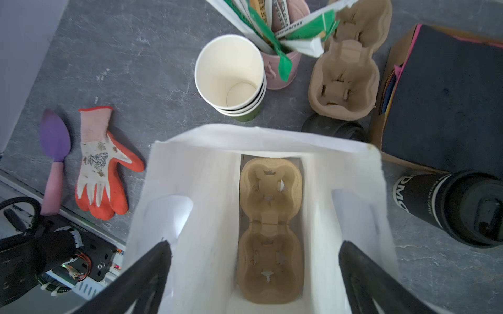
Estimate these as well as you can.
- The black paper cup located at (x=456, y=201) — how far ahead of the fingertips along the approach axis? A rough figure will do.
- 11 centimeters
- how far from the thin black sheet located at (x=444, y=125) are the gripper tips right now
A rough figure will do.
- 37 centimeters
- Which way should the end effector shift to line up with the black paper cup located at (x=456, y=201), left or right?
- right
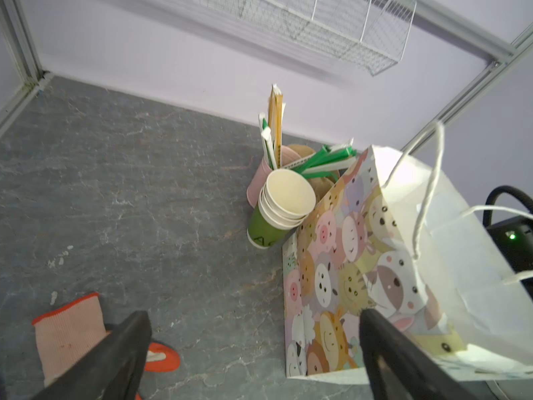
- The pink cup — how far ahead of the fingertips along the approach axis? A rough figure will do.
- 41 centimeters
- how far from the paper bag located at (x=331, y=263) are the gripper tips right now
A rough figure will do.
- 22 centimeters
- Which way should the end effector shift to line up with the pink cup, left or right?
- right
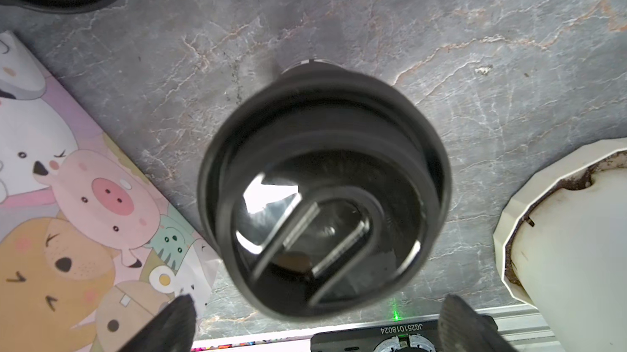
- The white plant pot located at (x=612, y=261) — how far ahead of the fingertips along the approach axis? A rough figure will do.
- 7 centimeters
- Which way should the end effector shift to line up with the white plant pot, left or right?
- right
